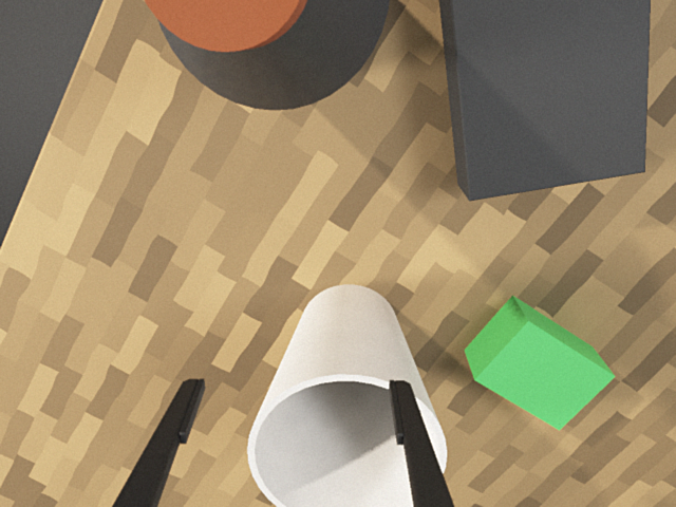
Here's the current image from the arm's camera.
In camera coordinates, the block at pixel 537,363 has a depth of 30.3 centimetres.
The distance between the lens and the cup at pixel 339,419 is 30.2 centimetres.
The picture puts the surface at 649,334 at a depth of 33.0 centimetres.
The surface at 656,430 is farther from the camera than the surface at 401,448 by 8.8 centimetres.
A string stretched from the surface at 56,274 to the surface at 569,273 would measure 31.0 centimetres.
